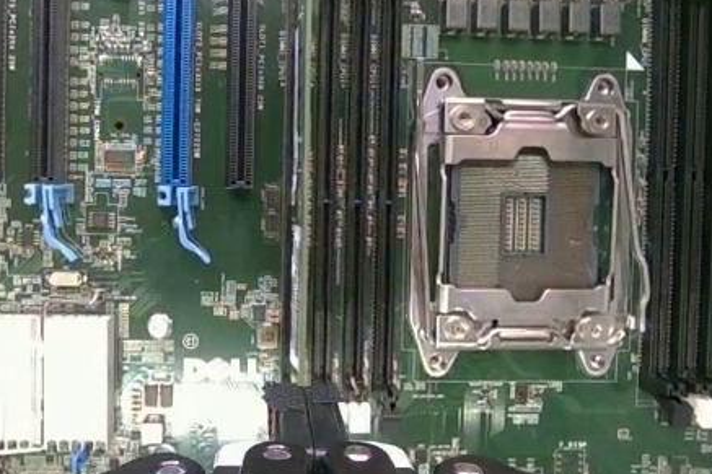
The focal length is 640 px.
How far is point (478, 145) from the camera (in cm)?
20.7
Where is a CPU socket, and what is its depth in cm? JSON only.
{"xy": [527, 228], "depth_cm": 21.5}
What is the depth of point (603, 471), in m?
0.221
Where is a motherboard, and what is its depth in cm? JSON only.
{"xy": [378, 103], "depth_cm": 21.2}
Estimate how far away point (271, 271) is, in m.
0.213
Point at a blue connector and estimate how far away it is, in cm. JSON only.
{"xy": [175, 193], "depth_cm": 20.1}
